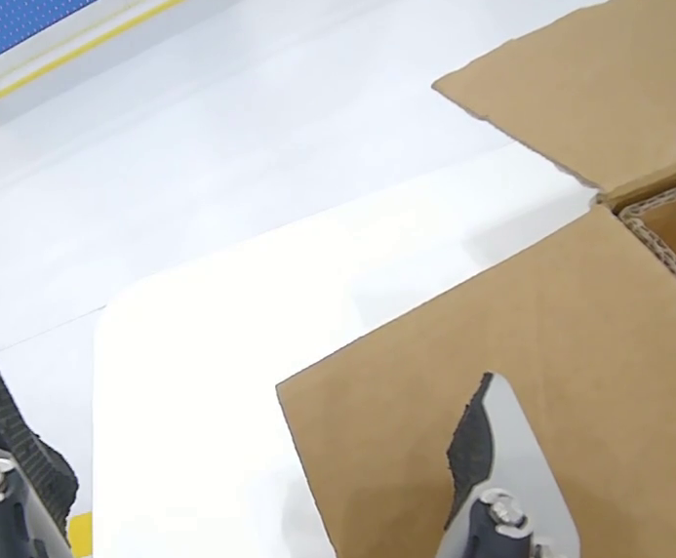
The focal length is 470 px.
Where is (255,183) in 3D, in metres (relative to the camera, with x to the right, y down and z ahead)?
(-0.254, -0.292, 1.477)

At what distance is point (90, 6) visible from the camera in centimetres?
238.2

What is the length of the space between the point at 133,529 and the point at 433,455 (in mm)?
242

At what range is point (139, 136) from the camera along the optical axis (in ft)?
5.813

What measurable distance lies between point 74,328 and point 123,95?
3.860 ft

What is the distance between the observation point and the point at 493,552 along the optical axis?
7.5cm

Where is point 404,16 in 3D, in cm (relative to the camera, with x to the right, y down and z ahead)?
(22.3, -91.9, 185.2)

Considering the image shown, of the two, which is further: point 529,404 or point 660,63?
point 660,63

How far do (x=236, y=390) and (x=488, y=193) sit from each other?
9.34 inches

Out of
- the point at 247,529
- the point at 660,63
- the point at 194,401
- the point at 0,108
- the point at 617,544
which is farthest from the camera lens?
the point at 0,108

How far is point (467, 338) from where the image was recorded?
133mm

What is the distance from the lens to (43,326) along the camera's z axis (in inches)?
51.08

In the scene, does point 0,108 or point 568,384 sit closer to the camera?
point 568,384

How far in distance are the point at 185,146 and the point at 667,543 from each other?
175.8cm

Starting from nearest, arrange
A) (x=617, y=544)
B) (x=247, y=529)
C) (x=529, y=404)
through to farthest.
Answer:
(x=617, y=544) → (x=529, y=404) → (x=247, y=529)

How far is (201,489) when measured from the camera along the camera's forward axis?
27.7 centimetres

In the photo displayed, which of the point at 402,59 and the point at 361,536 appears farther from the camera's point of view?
the point at 402,59

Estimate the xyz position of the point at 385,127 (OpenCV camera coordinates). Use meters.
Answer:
(0.134, -0.444, 1.519)

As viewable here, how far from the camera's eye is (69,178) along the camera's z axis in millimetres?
1716

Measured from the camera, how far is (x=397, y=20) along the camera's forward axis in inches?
72.41

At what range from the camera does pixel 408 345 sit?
13.8 cm

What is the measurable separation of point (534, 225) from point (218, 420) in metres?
0.257

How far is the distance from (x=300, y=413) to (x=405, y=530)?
1.76 inches
